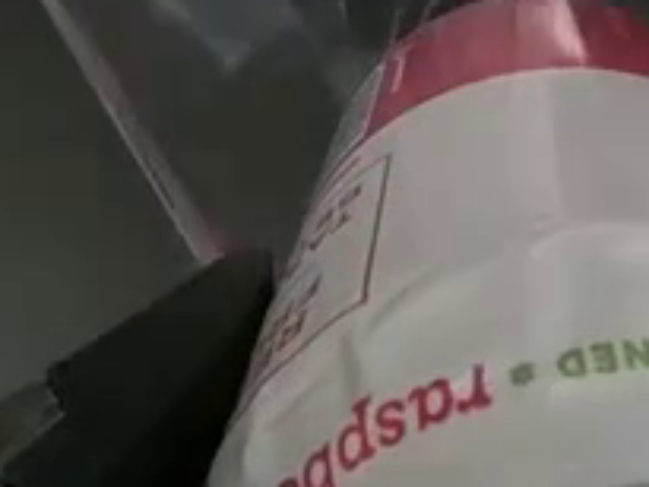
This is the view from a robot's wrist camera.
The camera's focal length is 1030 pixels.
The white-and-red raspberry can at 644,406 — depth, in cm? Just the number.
5.8

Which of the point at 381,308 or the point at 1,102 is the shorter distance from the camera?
point at 381,308

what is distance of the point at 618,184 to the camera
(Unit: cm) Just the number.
7.6

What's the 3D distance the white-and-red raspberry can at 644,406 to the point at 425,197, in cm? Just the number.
2.9

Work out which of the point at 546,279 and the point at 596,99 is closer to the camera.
point at 546,279

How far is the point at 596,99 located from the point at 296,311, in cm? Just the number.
3.3

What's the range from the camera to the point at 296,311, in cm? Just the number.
8.3

